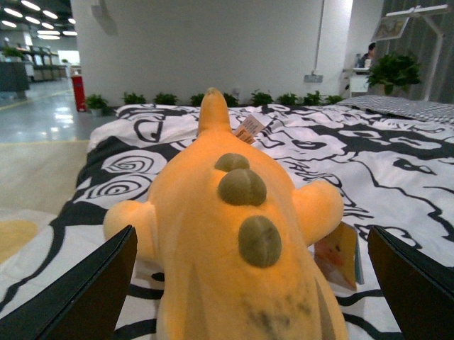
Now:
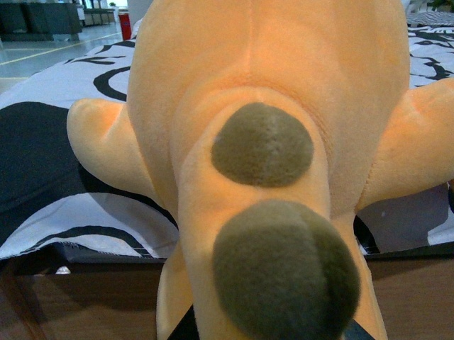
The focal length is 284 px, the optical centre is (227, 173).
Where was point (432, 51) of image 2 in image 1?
[418, 181]
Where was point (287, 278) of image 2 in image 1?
on the gripper
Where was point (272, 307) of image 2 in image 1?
on the gripper
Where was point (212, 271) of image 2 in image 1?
on the gripper
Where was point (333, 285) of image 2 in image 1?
on the gripper
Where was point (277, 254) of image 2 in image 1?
on the gripper
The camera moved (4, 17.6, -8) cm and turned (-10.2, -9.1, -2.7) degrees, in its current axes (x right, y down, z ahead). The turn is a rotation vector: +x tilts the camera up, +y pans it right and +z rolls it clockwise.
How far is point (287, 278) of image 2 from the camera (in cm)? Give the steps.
Same point in image 1: it moves with the camera, so can't triangulate
Depth: about 4.6 cm
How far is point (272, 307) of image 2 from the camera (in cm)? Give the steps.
Same point in image 1: it moves with the camera, so can't triangulate
Depth: about 4.5 cm
